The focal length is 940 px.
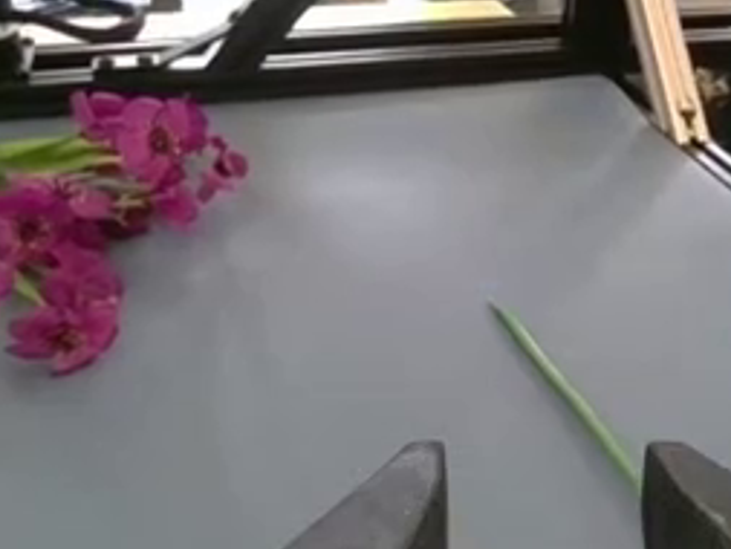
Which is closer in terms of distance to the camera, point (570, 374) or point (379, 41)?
point (570, 374)

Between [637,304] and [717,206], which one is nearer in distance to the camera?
[637,304]

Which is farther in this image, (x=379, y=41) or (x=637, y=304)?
(x=379, y=41)

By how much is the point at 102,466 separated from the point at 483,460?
115 mm

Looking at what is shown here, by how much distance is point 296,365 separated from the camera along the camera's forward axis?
0.329 m

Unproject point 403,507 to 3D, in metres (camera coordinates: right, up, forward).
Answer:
(0.004, -0.021, 0.085)

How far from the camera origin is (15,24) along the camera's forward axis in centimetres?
52.9

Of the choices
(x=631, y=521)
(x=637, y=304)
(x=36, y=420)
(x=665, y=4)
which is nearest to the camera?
(x=631, y=521)

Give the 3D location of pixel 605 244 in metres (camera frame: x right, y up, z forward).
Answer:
(0.105, 0.013, 0.400)

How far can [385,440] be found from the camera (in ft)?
0.964

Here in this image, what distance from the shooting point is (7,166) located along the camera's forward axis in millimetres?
429

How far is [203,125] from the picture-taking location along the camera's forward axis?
42.6 centimetres

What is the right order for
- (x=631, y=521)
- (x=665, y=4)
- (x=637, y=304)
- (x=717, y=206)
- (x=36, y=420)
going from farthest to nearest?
(x=665, y=4) → (x=717, y=206) → (x=637, y=304) → (x=36, y=420) → (x=631, y=521)

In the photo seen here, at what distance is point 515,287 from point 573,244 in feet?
0.152

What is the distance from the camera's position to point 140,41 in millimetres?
569

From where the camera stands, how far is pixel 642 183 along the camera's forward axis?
452 millimetres

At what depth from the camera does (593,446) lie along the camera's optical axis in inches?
11.35

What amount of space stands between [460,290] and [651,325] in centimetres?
7.5

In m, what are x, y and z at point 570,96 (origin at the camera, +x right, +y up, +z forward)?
(0.124, 0.106, 0.556)

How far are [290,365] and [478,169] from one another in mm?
181

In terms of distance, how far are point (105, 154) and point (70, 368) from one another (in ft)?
0.396

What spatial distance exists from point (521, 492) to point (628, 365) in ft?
0.256

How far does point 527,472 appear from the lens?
10.97 inches
